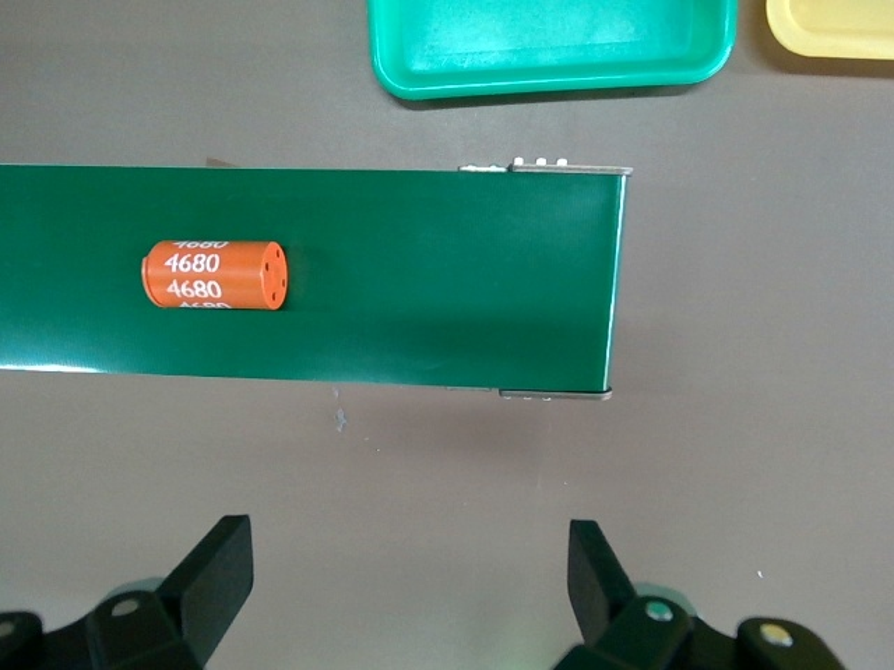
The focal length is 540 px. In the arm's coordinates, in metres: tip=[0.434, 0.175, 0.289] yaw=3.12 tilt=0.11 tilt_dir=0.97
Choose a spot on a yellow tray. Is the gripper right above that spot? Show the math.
Yellow tray: pixel (827, 28)
Going straight down, the gripper lands at: (451, 356)
Error right in the image: about 0.266 m
Error up in the image: about 0.222 m
Image right, in the arm's axes = (cos(yaw), sin(yaw)) = (cos(3.12), sin(3.12)) = (-1.000, 0.022)
Image up, in the arm's axes = (-sin(yaw), cos(yaw)) = (-0.022, -1.000)
Move = error right * image right + error up * image up = 0.266 * (-1.000, 0.022) + 0.222 * (-0.022, -1.000) = (-0.271, -0.216) m
Target = tip + move = (0.434, 0.175) + (-0.271, -0.216) = (0.163, -0.041) m
Distance to move = sqrt((-0.271)^2 + (-0.216)^2) = 0.347 m
Lined up (within 0.02 m)? 0.347 >= 0.02, so no
